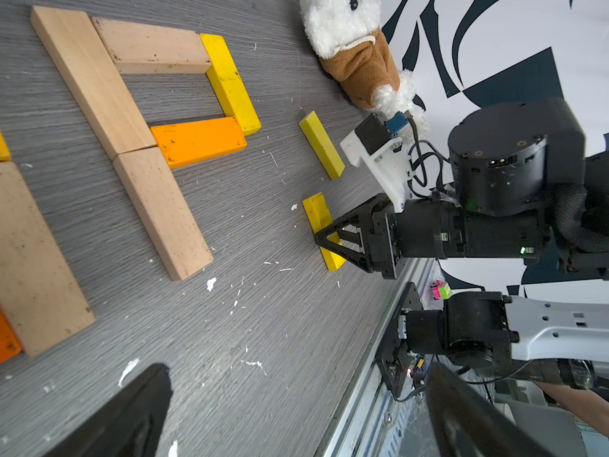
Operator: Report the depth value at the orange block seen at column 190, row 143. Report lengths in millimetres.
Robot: around 218 millimetres
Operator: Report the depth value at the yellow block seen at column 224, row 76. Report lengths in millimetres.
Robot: around 260 millimetres
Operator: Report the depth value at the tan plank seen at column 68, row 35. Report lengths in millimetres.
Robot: around 166 millimetres
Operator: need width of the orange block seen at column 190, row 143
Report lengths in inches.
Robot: around 1.2 inches
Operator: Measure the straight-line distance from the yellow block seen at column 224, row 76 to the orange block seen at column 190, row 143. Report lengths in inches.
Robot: around 3.4 inches
